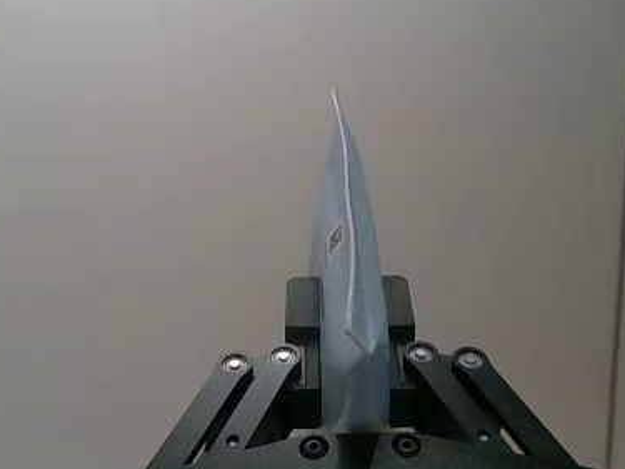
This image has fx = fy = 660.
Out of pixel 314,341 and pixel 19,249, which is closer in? Pixel 314,341
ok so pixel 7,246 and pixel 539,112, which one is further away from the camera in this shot Pixel 539,112
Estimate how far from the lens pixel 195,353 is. Around 499 millimetres
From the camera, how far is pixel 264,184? Around 500 millimetres
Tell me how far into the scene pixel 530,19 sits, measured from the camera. Around 530 millimetres
